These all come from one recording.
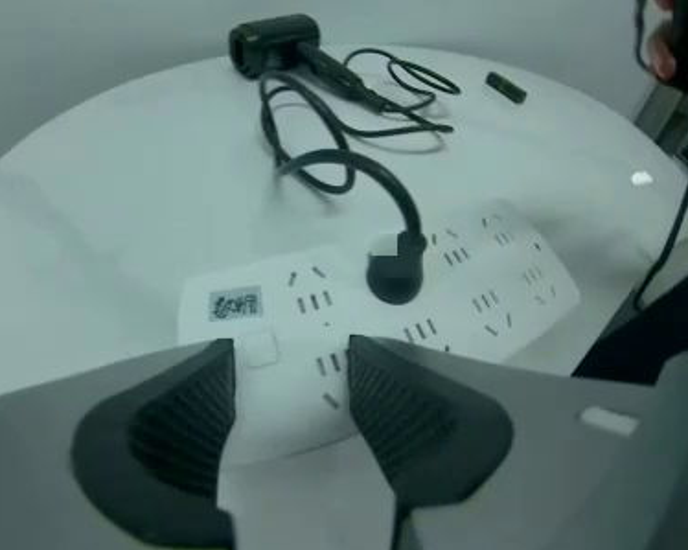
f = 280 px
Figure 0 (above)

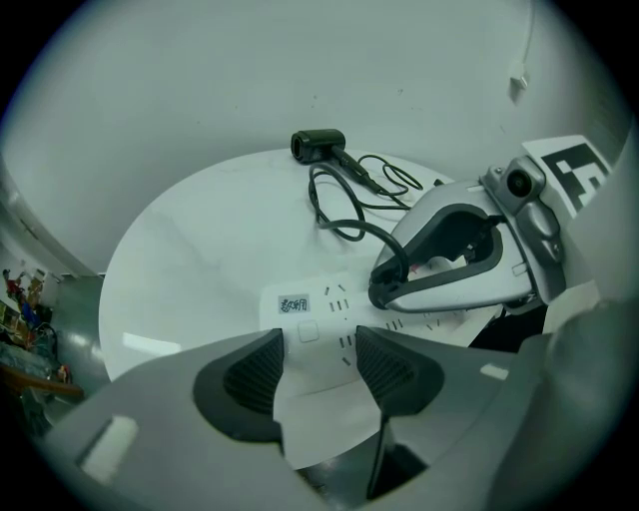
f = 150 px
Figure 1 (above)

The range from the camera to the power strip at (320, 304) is 0.113 m.
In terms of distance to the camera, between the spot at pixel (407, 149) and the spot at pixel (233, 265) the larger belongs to the spot at pixel (407, 149).
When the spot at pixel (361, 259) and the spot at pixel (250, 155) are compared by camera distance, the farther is the spot at pixel (250, 155).
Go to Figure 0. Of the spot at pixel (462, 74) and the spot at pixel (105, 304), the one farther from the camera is the spot at pixel (462, 74).
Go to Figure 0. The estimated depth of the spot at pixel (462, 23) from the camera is 0.415 m.
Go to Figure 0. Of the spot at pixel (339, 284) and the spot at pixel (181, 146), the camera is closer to the spot at pixel (339, 284).
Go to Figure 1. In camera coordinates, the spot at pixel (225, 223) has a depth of 0.202 m.
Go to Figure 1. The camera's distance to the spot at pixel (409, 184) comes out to 0.308 m.
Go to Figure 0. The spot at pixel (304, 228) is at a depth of 0.193 m.
